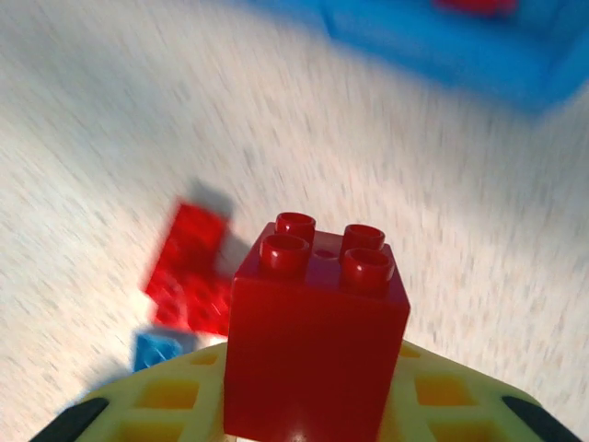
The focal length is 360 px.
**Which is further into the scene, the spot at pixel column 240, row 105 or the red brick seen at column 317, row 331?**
spot at pixel column 240, row 105

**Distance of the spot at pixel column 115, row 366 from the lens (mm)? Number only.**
247

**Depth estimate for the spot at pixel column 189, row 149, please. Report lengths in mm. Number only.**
235

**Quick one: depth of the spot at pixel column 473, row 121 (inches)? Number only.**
7.8

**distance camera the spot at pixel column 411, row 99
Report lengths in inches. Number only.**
8.1

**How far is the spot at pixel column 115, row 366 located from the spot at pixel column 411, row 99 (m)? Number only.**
0.258

